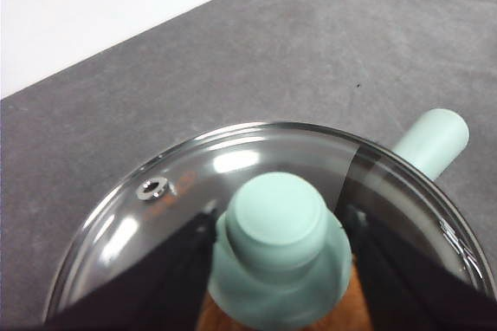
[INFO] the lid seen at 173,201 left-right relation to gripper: Left
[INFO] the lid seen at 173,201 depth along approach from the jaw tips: 4.7 centimetres
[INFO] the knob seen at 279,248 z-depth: 10.8 centimetres
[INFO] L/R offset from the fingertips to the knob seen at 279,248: Left 0.2 centimetres
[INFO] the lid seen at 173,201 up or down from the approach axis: Down
